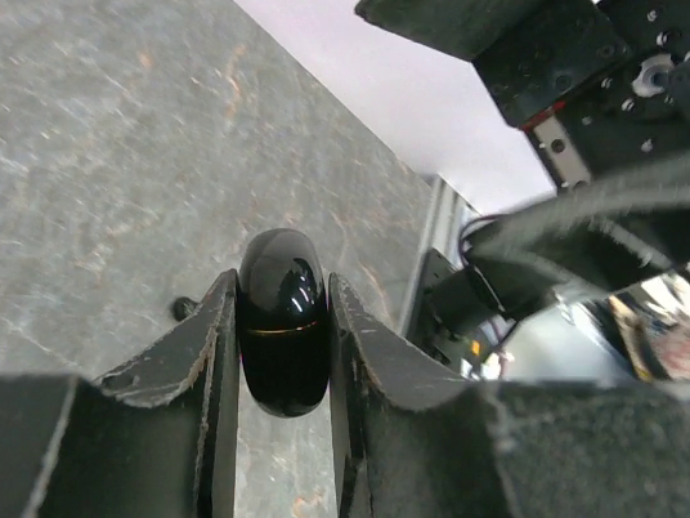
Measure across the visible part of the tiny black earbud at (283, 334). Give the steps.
True size: about 4.9 cm
Endpoints: (283, 230), (283, 415)
Size in the image = 415 - 230 = 185 px
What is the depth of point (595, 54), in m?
0.188
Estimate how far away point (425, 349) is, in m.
0.498
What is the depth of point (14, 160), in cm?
34.8
